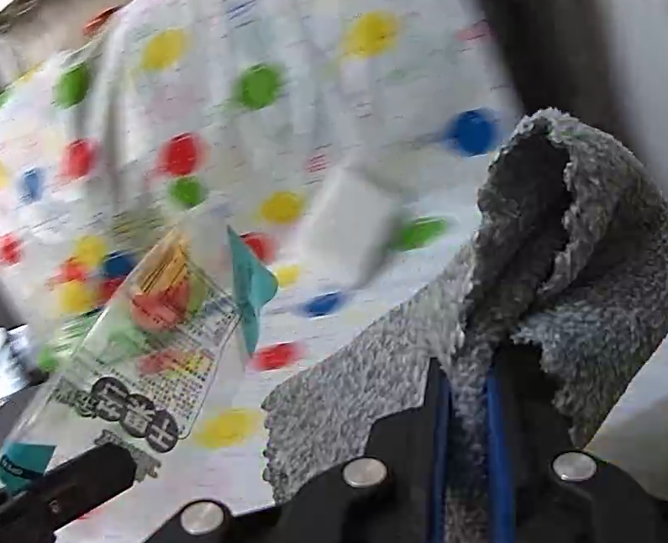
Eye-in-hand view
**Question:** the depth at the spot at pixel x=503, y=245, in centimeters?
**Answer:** ~11.2 cm

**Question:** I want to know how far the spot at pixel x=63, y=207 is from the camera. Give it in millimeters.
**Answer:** ~536 mm

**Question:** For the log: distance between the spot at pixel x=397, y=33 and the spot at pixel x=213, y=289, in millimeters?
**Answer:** ~338 mm

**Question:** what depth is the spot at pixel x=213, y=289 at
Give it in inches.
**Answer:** ~8.4 in

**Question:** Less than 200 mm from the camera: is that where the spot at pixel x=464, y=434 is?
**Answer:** Yes

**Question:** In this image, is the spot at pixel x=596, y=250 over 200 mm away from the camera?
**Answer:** No

